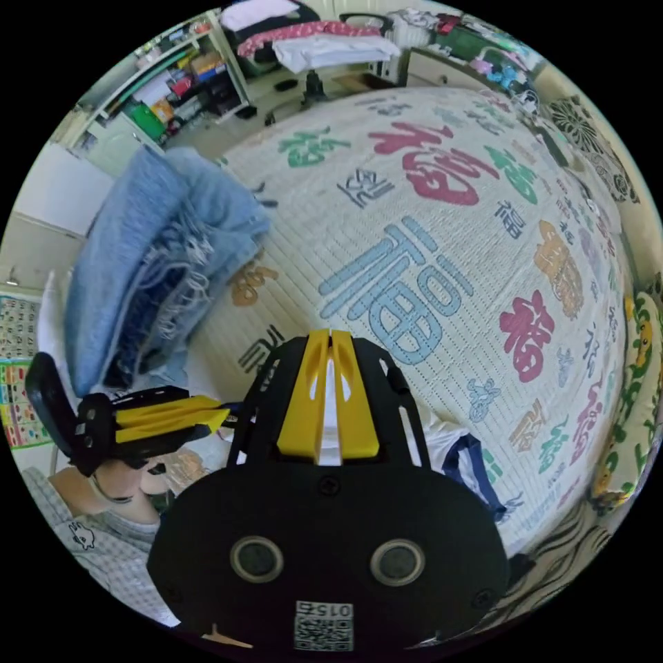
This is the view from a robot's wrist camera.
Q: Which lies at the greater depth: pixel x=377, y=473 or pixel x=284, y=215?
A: pixel x=284, y=215
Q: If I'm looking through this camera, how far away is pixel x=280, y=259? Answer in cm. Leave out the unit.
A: 26.4
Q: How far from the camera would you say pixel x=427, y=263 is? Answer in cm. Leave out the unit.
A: 25.0
